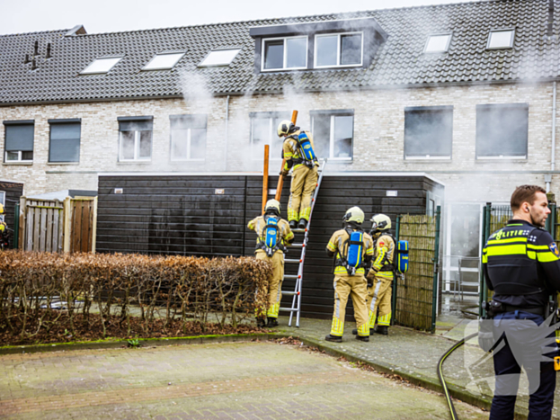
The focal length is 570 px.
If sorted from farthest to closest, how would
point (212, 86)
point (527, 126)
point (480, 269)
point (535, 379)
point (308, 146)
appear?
point (212, 86), point (527, 126), point (480, 269), point (308, 146), point (535, 379)

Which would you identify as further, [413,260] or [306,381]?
[413,260]

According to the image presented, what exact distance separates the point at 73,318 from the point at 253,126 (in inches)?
472

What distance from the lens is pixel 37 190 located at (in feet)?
71.0

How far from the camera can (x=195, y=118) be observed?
19697 millimetres

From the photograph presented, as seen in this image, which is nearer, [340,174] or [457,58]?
[340,174]

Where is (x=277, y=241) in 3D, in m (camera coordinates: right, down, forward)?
(-0.04, 0.53, 9.57)

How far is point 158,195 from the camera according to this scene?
41.3ft

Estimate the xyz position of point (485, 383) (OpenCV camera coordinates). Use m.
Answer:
(2.27, 1.91, 6.23)

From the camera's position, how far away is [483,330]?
15.5ft

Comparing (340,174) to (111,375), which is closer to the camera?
(111,375)

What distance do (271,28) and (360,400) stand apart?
1570 cm

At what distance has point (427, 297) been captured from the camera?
974 centimetres

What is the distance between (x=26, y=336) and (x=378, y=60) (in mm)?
14331

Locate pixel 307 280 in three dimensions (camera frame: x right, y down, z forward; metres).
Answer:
(0.55, 1.38, 11.21)

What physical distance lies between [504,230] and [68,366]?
5.02 metres

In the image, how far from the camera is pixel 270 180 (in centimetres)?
1175

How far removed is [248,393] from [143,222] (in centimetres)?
759

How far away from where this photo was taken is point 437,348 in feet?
26.9

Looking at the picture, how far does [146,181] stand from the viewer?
12736mm

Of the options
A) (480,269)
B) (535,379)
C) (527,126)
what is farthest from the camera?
(527,126)

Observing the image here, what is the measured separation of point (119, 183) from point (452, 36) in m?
12.0

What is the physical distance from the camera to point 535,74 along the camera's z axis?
1609cm
